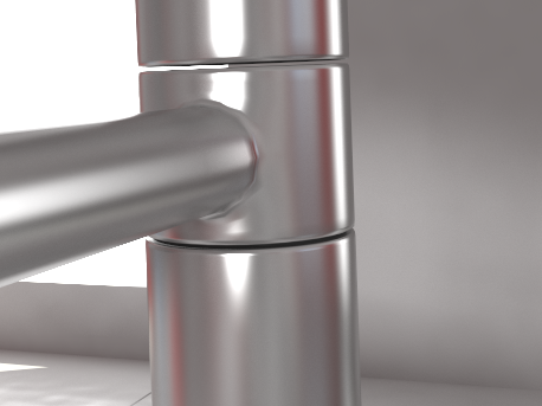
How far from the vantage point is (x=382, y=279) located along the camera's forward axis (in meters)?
3.90

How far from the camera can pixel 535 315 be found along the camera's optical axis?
3.73 m

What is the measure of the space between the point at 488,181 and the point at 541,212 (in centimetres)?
21

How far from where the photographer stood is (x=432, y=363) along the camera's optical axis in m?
3.88

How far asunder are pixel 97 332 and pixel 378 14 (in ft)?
5.70

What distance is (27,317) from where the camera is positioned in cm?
447

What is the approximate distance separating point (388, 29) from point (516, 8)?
1.49 feet

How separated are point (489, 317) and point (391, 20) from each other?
1111 mm

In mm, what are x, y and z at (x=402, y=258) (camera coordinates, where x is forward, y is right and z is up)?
(3867, 478, -199)

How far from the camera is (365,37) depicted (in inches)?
150

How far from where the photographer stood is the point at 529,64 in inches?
143

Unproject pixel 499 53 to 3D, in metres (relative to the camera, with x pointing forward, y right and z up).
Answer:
(3.65, 0.80, 0.52)

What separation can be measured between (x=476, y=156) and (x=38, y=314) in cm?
196

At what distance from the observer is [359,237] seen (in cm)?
391

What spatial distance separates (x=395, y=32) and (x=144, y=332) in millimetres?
1571

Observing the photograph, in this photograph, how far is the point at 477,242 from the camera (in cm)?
377

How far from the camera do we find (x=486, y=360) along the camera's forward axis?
3.81 m

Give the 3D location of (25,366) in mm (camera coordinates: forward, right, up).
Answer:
(4264, -991, -655)
